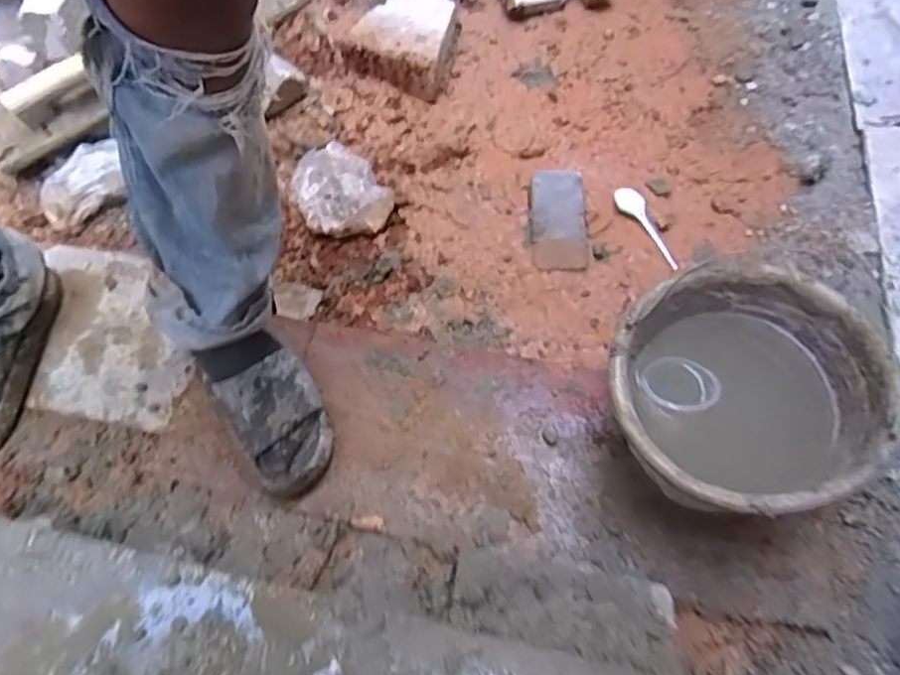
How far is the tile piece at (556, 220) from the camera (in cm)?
90.8
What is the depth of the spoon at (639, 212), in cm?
90.0
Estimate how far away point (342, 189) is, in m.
0.911
